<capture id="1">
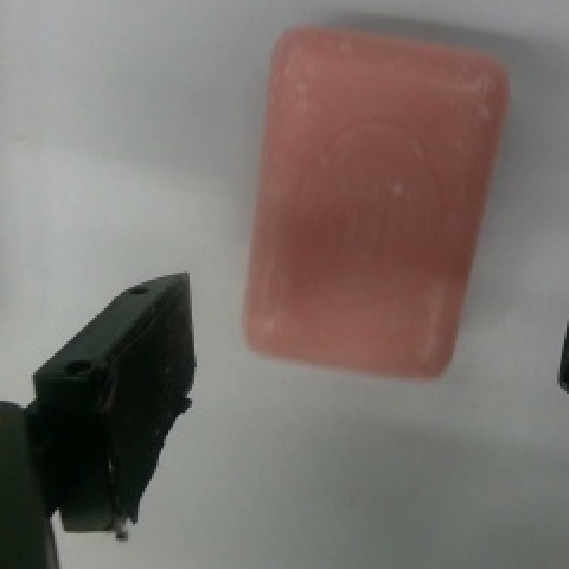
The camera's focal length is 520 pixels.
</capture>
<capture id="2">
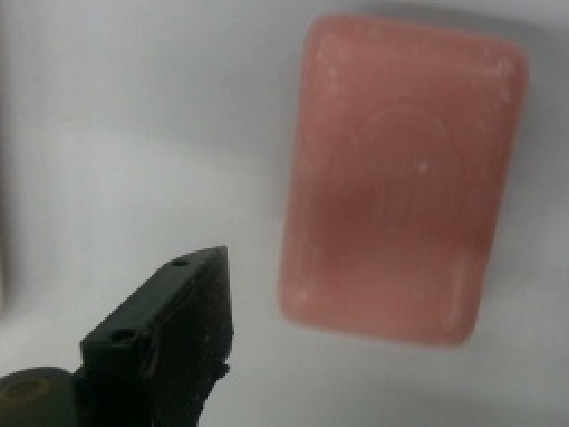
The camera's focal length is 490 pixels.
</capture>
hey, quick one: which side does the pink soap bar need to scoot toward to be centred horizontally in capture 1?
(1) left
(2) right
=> (1)
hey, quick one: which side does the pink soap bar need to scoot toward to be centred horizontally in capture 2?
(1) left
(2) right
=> (1)
